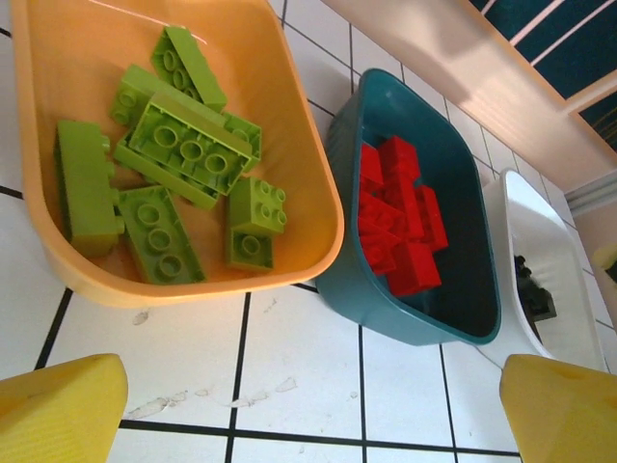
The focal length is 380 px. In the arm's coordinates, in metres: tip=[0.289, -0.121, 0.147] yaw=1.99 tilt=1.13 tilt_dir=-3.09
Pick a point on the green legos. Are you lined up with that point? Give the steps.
Green legos: at (188, 149)
Spot straight below the gripper: (142, 417)
Gap right in the image ≈ -0.016 m, ignoring height (the point only appears right of the landing spot because of the viewpoint)
Gap up in the image ≈ 0.139 m
Image right, in the arm's axes = (cos(yaw), sin(yaw)) = (cos(1.99), sin(1.99)) = (-0.407, 0.913)
Image up, in the arm's axes = (-sin(yaw), cos(yaw)) = (-0.913, -0.407)
Move = gap right × image right + gap up × image up = -0.016 × (-0.407, 0.913) + 0.139 × (-0.913, -0.407) = (-0.120, -0.071) m
New position = tip + move = (0.289, -0.121) + (-0.120, -0.071) = (0.169, -0.192) m
Length of the move = √((-0.120)² + (-0.071)²) = 0.139 m
Lined up (within 0.02 m)? 0.139 ≥ 0.02, so no
